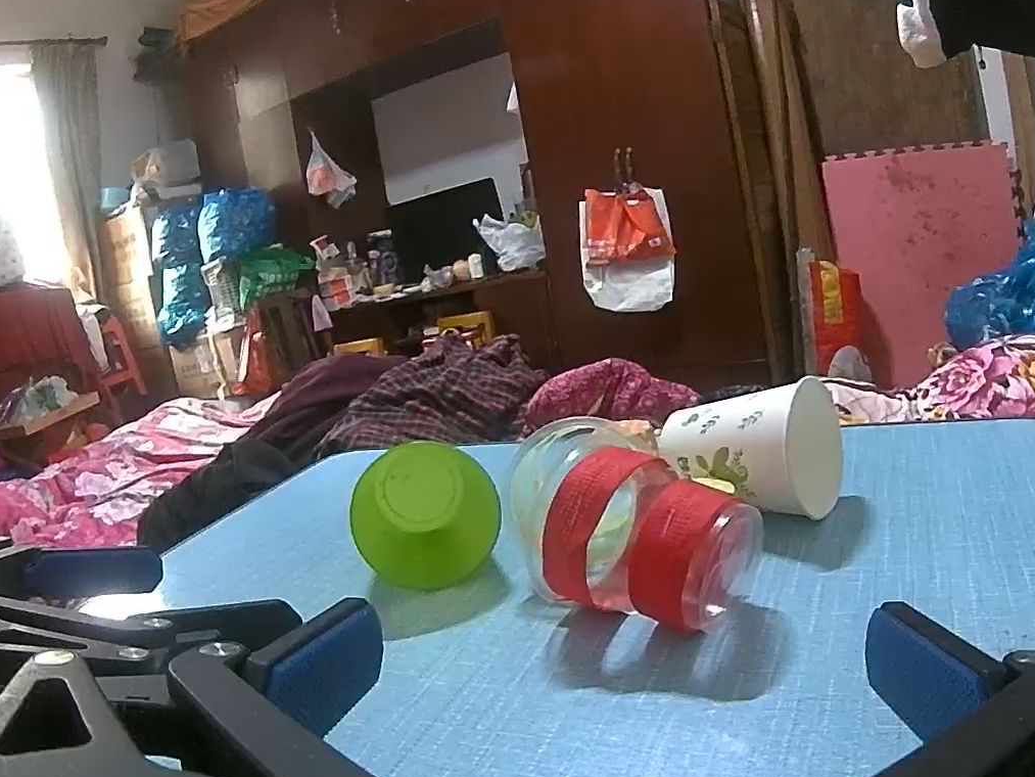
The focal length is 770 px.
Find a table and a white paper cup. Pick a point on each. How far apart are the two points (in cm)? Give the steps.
Table: pixel (941, 543), depth ≈ 33.0 cm
White paper cup: pixel (762, 456), depth ≈ 35.1 cm
Offset across the image ≈ 9.1 cm
Depth offset = 35.1 - 33.0 = 2.1 cm
Total distance = √(offset across the image² + depth offset²) = √(9.1² + 2.1²) = 9.3 cm
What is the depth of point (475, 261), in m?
2.981
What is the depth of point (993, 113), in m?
2.456
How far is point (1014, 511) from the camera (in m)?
0.341
